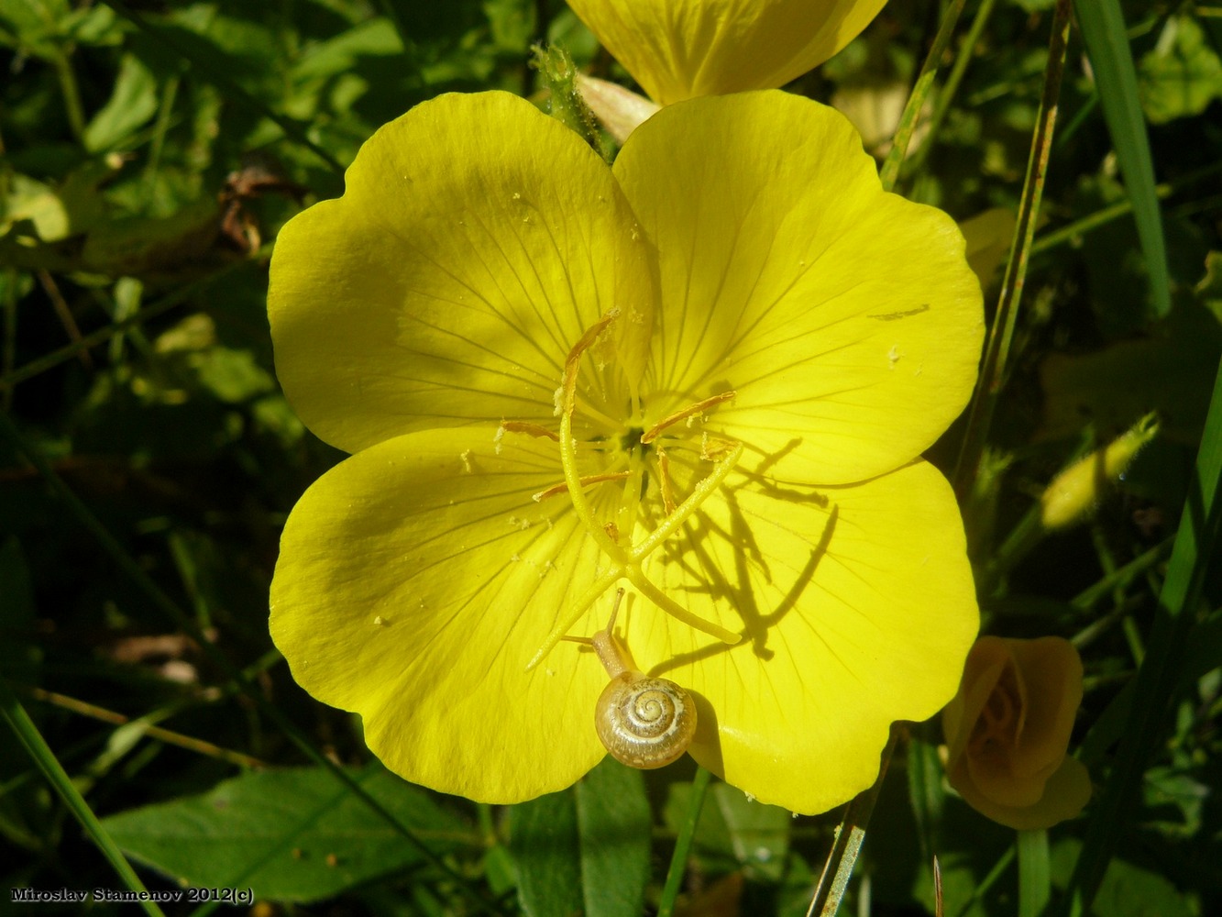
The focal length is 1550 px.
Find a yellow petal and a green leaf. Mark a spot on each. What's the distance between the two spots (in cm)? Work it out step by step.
Yellow petal: at (802, 286), depth ≈ 11.2 cm
Green leaf: at (286, 833), depth ≈ 14.0 cm
Gap across the image ≈ 6.3 cm
Depth gap = 14.0 − 11.2 = 2.8 cm
Total distance = √(gap across the image² + depth gap²) = √(6.3² + 2.8²) = 6.9 cm
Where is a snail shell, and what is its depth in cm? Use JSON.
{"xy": [644, 721], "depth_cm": 10.6}
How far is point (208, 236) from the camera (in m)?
0.148
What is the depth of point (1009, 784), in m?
0.117
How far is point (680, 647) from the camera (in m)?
0.118
